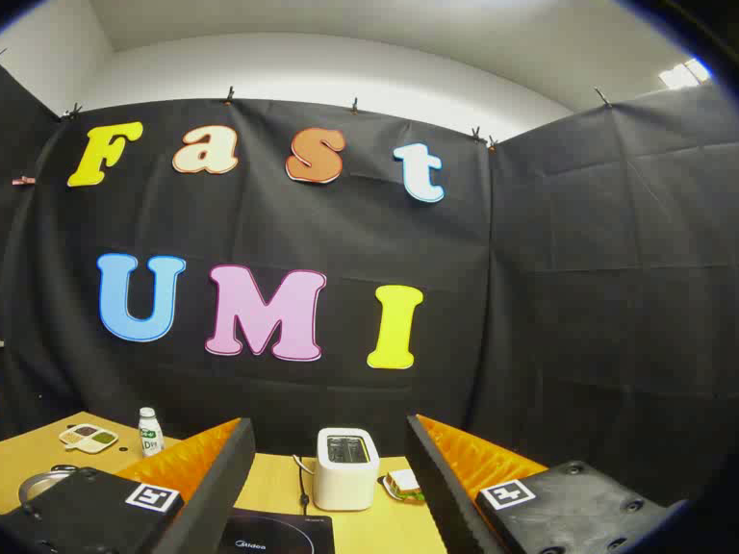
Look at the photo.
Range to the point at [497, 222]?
~123.7 cm
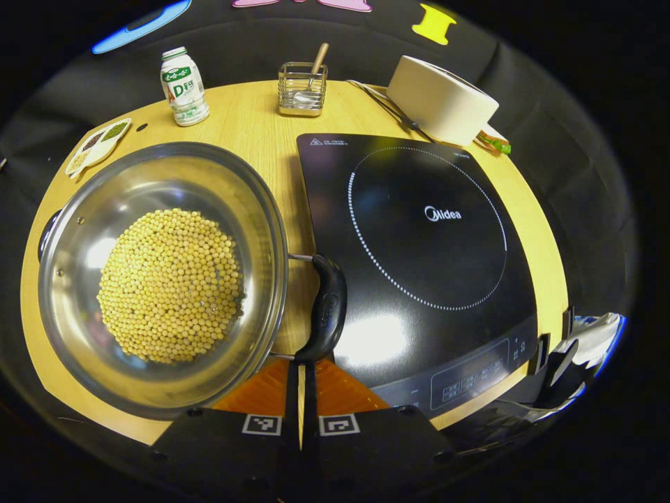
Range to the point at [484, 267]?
~18.6 cm
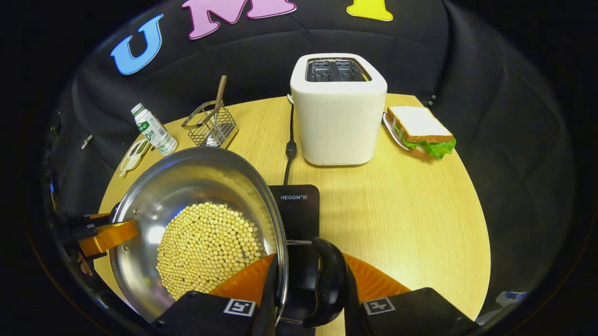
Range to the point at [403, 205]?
~23.5 cm
